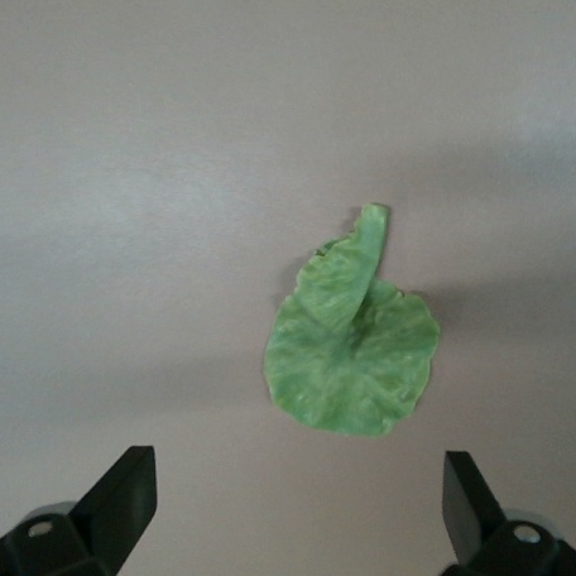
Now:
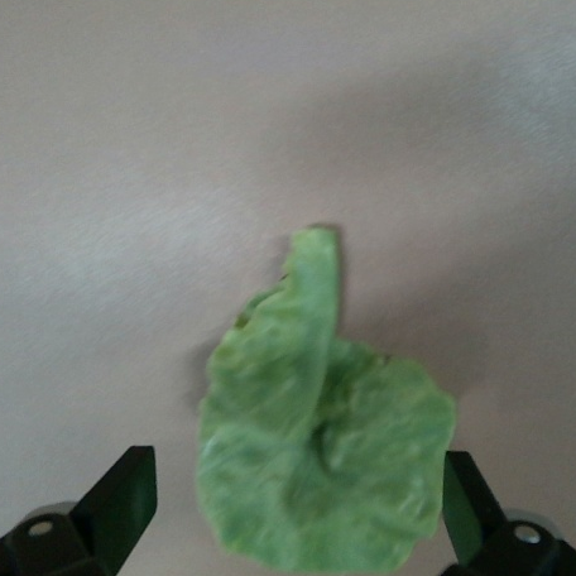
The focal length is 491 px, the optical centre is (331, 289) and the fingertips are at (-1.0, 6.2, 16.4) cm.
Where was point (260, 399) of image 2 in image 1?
[324, 302]
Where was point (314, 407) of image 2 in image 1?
[353, 316]
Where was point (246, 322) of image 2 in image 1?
[324, 254]
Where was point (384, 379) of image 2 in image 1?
[400, 306]
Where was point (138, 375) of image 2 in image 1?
[244, 278]
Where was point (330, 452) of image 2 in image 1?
[356, 348]
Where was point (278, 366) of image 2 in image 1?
[339, 284]
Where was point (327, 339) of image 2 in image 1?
[370, 274]
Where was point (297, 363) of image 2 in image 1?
[350, 284]
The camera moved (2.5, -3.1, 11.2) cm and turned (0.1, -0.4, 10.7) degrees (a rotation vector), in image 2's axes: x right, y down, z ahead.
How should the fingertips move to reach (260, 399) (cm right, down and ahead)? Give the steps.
In image 1: (324, 302)
Lens distortion: small
Without the rotation = (324, 302) rotated by (-0.1, 0.4, -10.7) degrees = (330, 304)
Parallax in y = 304 - 399 = -95 px
Pixels from centre = 304 - 289 = 15 px
Depth = (focal length * move down - pixels from centre * move ahead) / parallax = (491 * (-3.1) - 15 * 11.2) / (-95) = (-1522.1 - 168) / (-95) = -1690.1 / (-95) = 17.8 cm
Right of the camera = (x - centre x) * depth / focal length = (260 - 331) * 17.8 / 491 = -2.6 cm
Down from the camera = (y - centre y) * depth / focal length = (399 - 289) * 17.8 / 491 = 4.0 cm
Offset = (right, down, depth) - fingertips = (-2.6, 4.0, 17.8) - (-1.0, 6.2, 16.4) = (-1.6, -2.2, 1.4) cm
Between the fingers? no
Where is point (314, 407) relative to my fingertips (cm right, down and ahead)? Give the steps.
In image 1: (353, 316)
Lens distortion: small
Without the rotation = (353, 316) rotated by (-0.1, 0.4, -10.7) degrees = (361, 312)
Parallax in y = 312 - 407 = -95 px
Pixels from centre = 312 - 289 = 23 px
Depth = (focal length * move down - pixels from centre * move ahead) / parallax = (491 * (-3.1) - 23 * 11.2) / (-95) = (-1522.1 - 257.6) / (-95) = -1779.7 / (-95) = 18.7 cm
Right of the camera = (x - centre x) * depth / focal length = (314 - 331) * 18.7 / 491 = -0.6 cm
Down from the camera = (y - centre y) * depth / focal length = (407 - 289) * 18.7 / 491 = 4.5 cm
Offset = (right, down, depth) - fingertips = (-0.6, 4.5, 18.7) - (-1.0, 6.2, 16.4) = (0.4, -1.7, 2.3) cm
Between the fingers? no
